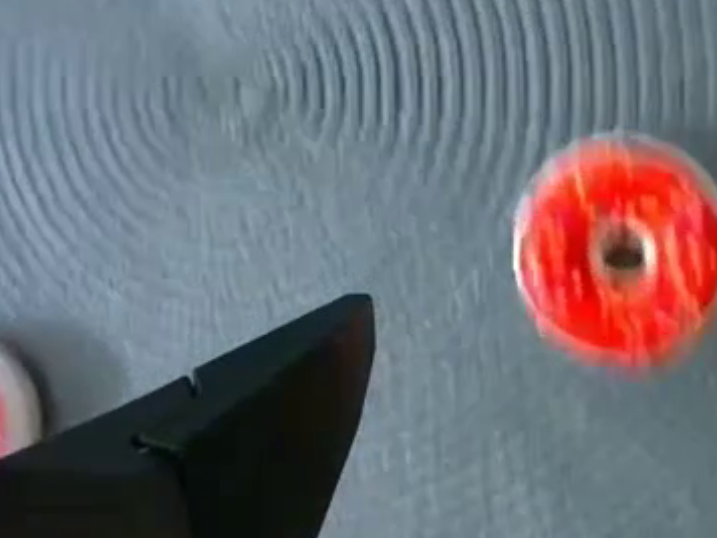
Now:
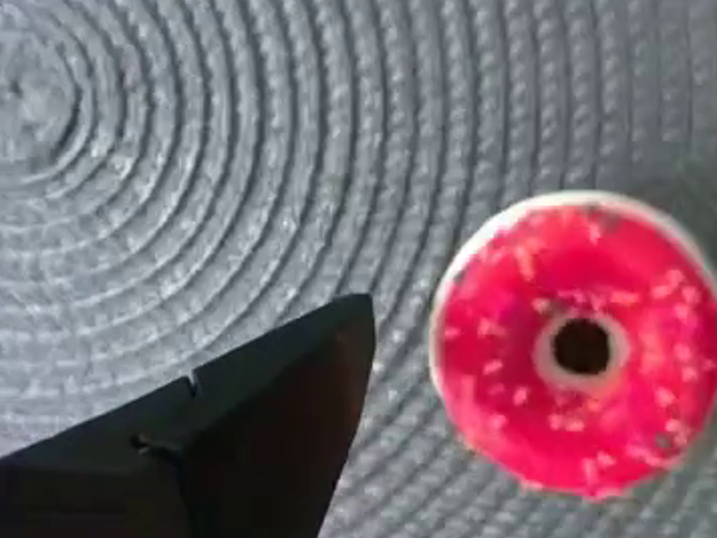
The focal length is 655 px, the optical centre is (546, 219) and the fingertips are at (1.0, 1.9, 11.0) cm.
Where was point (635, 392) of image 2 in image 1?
[660, 277]
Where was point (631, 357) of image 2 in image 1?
[657, 252]
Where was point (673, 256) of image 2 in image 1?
[689, 181]
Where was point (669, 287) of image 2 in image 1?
[686, 203]
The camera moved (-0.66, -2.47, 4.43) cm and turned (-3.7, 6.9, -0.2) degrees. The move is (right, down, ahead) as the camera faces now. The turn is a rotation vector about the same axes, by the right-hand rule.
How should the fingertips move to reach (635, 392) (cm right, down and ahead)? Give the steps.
Same point in image 1: (660, 277)
Lens distortion: small
With the camera's turn undone = (660, 277) rotated by (3.7, -6.9, 0.2) degrees = (580, 234)
Shift in y = 234 - 392 = -158 px
Pixels from centre = 234 - 219 = 15 px
Depth = (focal length × move down - pixels from centre × move ahead) / shift = (655 × (-2.47) - 15 × 4.43) / (-158) = (-1617.85 - 66.45) / (-158) = -1684.3 / (-158) = 10.7 cm
Right of the camera = (x - centre x) × depth / focal length = (635 - 546) × 10.7 / 655 = 1.5 cm
Down from the camera = (y - centre y) × depth / focal length = (392 - 219) × 10.7 / 655 = 2.8 cm
Offset = (right, down, depth) - fingertips = (1.5, 2.8, 10.7) - (1.0, 1.9, 11.0) = (0.5, 0.9, -0.3) cm
Between the fingers? yes
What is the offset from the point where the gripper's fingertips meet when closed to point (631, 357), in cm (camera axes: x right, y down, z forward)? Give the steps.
Same point in image 1: (657, 252)
Lens distortion: small
With the camera's turn undone = (657, 252) rotated by (3.7, -6.9, 0.2) degrees = (577, 210)
Shift in y = 210 - 357 = -147 px
Pixels from centre = 210 - 219 = -9 px
Depth = (focal length × move down - pixels from centre × move ahead) / shift = (655 × (-2.47) - (-9) × 4.43) / (-147) = (-1617.85 - (-39.87)) / (-147) = -1577.98 / (-147) = 10.7 cm
Right of the camera = (x - centre x) × depth / focal length = (631 - 546) × 10.7 / 655 = 1.4 cm
Down from the camera = (y - centre y) × depth / focal length = (357 - 219) × 10.7 / 655 = 2.3 cm
Offset = (right, down, depth) - fingertips = (1.4, 2.3, 10.7) - (1.0, 1.9, 11.0) = (0.4, 0.4, -0.3) cm
Between the fingers? yes
